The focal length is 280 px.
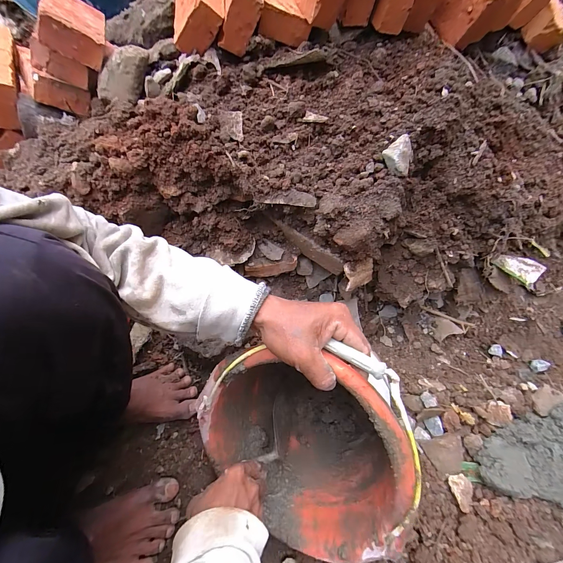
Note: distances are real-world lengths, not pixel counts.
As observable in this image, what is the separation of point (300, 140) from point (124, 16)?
48.4cm

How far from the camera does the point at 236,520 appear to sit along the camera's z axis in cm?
26.8

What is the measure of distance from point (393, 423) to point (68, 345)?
0.290 metres

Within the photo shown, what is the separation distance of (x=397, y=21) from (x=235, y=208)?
1.189ft

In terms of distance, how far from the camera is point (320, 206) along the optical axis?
0.391 m

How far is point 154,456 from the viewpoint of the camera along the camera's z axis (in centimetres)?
48.2

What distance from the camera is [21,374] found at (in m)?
0.184

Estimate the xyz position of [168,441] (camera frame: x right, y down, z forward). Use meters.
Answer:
(-0.201, 0.286, 0.496)

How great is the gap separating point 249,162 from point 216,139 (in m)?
0.052

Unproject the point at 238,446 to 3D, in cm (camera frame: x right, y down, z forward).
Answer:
(-6.7, 25.6, 43.1)

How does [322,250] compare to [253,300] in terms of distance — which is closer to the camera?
[253,300]

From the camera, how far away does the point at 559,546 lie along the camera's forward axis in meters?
0.403

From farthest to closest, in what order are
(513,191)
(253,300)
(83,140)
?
(513,191), (83,140), (253,300)

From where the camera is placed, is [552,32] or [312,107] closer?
[312,107]

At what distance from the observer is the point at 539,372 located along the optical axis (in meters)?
0.543

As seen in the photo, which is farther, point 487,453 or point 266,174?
point 487,453

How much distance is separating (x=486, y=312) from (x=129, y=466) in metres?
0.749

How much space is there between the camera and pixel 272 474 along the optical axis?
42.3cm

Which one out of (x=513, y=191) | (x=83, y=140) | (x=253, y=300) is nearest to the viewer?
(x=253, y=300)

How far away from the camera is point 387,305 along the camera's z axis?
579 millimetres

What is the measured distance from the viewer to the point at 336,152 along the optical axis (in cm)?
39.7

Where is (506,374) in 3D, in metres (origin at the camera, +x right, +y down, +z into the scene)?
(0.438, 0.181, 0.540)

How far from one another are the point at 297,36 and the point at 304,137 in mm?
165
